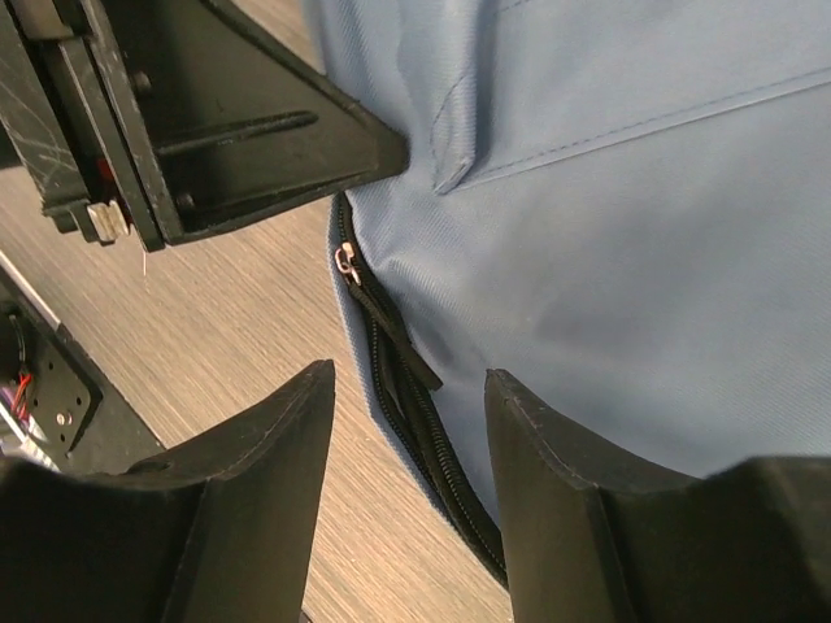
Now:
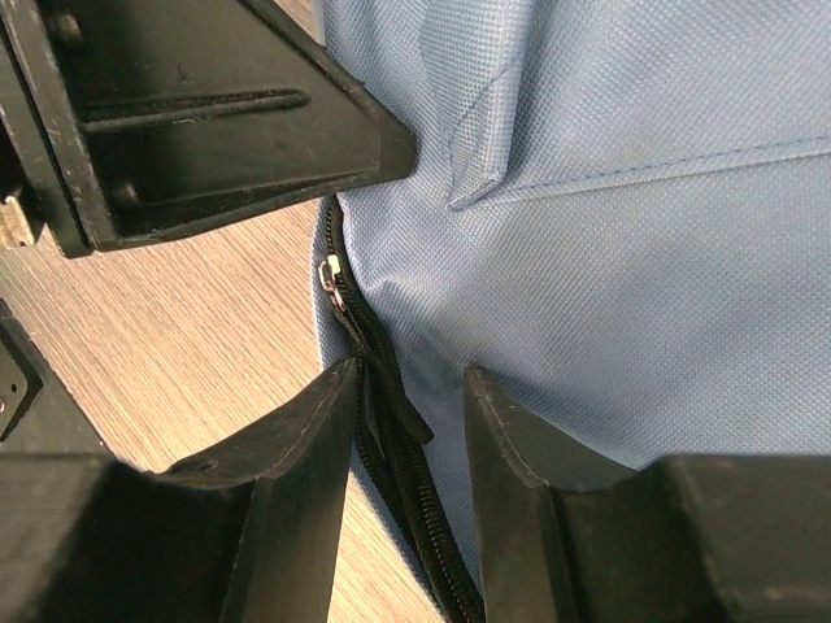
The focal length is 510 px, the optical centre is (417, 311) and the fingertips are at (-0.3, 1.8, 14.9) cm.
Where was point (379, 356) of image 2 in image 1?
[391, 324]
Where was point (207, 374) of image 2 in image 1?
[246, 370]
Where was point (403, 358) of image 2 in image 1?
[411, 323]
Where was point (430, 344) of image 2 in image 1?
[433, 309]
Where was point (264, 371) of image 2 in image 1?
[296, 362]
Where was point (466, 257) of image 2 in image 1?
[451, 228]
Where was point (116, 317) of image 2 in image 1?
[162, 328]
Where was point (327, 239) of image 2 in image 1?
[340, 230]
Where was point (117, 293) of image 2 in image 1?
[162, 308]
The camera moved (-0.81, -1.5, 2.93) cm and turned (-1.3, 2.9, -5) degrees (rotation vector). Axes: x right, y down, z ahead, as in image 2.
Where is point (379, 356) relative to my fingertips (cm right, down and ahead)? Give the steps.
Same point in image 1: (391, 324)
Lens distortion: small
Corrected for the turn = (391, 324) rotated by (1.3, -2.9, 5) degrees = (365, 309)
Shift in y = 309 − 356 = -47 px
Pixels from centre = 309 − 311 = -2 px
Depth = (focal length × move down − pixels from centre × move ahead) ÷ shift = (510 × (-1.5) − (-2) × 2.93) ÷ (-47) = (-765 − (-5.86)) ÷ (-47) = -759.14 ÷ (-47) = 16.2 cm
Right of the camera = (x − centre x) × depth ÷ focal length = (379 − 417) × 16.2 ÷ 510 = -1.2 cm
Down from the camera = (y − centre y) × depth ÷ focal length = (356 − 311) × 16.2 ÷ 510 = 1.4 cm
Offset = (right, down, depth) − fingertips = (-1.2, 1.4, 16.2) − (-0.3, 1.8, 14.9) = (-0.9, -0.4, 1.3) cm
Between the fingers? maybe
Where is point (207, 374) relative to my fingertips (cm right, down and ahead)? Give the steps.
Same point in image 1: (246, 370)
Lens distortion: small
Corrected for the turn = (246, 370) rotated by (1.3, -2.9, 5) degrees = (213, 343)
Shift in y = 343 − 374 = -31 px
Pixels from centre = 343 − 311 = 32 px
Depth = (focal length × move down − pixels from centre × move ahead) ÷ shift = (510 × (-1.5) − 32 × 2.93) ÷ (-31) = (-765 − 93.76) ÷ (-31) = -858.76 ÷ (-31) = 27.7 cm
Right of the camera = (x − centre x) × depth ÷ focal length = (207 − 417) × 27.7 ÷ 510 = -11.4 cm
Down from the camera = (y − centre y) × depth ÷ focal length = (374 − 311) × 27.7 ÷ 510 = 3.4 cm
Offset = (right, down, depth) − fingertips = (-11.4, 3.4, 27.7) − (-0.3, 1.8, 14.9) = (-11.1, 1.6, 12.8) cm
Between the fingers? no
